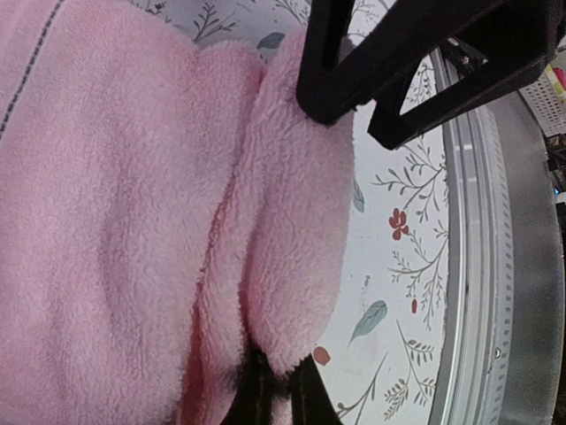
With 9 cm more along my pointing direction, would I still be short of the metal rail at (495, 266)?
Yes.
Are the gripper and the thick lip at (292, 222) aligned to within 2 cm?
No.
Is the metal rail at (495, 266) left or right of the robot hand?
Right.
